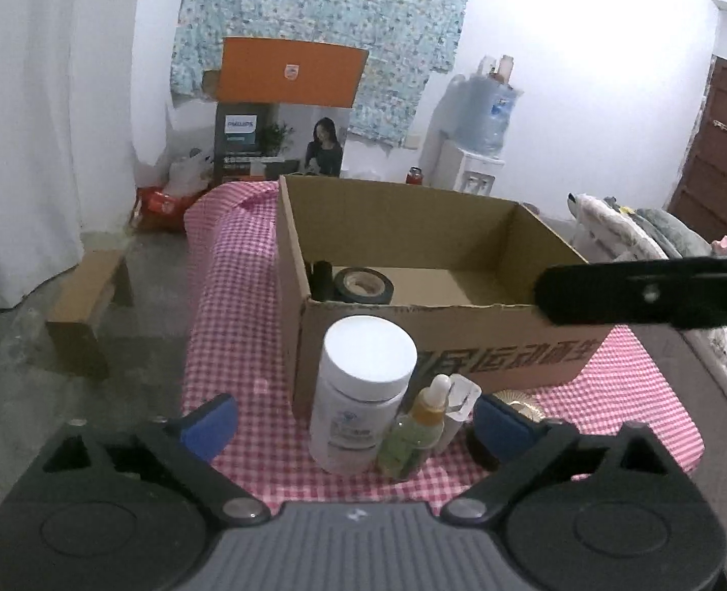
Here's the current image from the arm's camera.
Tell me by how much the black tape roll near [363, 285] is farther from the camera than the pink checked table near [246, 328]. approx. 79 mm
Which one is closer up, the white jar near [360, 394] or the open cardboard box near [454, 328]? the white jar
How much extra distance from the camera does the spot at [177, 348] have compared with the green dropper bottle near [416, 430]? approx. 674 mm
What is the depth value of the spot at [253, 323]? approx. 350 mm
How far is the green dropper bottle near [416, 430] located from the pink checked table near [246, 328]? approx. 194 mm
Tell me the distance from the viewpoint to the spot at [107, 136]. approx. 1062 mm
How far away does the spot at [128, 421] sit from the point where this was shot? approx. 698 mm
